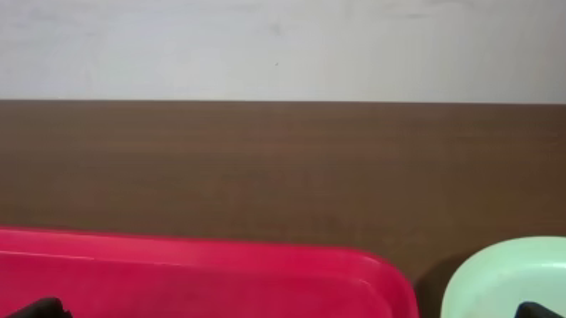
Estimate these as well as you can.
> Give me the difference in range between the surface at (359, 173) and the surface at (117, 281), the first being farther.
Approx. 0.126 metres.
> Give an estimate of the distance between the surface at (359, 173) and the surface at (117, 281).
Approx. 0.247 metres.
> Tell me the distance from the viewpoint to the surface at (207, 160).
Approx. 0.497 metres.
